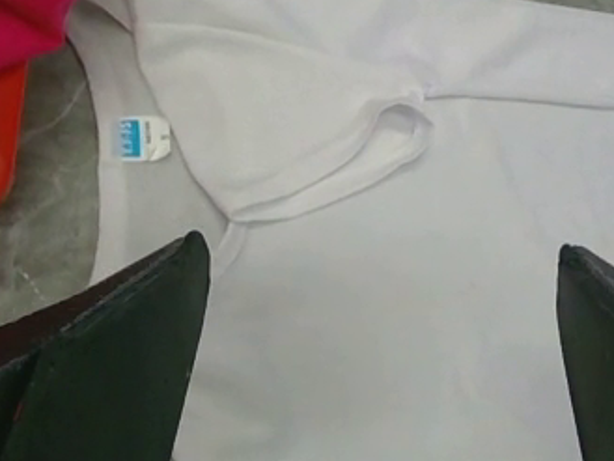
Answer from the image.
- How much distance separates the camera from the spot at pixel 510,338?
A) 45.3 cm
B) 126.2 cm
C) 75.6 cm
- A)
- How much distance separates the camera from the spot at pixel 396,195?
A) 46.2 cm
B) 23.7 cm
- A)
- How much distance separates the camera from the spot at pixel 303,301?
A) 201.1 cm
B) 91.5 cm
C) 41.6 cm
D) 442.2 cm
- C)
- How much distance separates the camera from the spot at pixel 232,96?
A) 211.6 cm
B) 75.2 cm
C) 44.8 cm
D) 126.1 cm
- C)
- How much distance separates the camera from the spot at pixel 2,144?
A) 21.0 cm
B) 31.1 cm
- B)
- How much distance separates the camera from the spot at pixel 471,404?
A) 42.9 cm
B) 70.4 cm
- A)
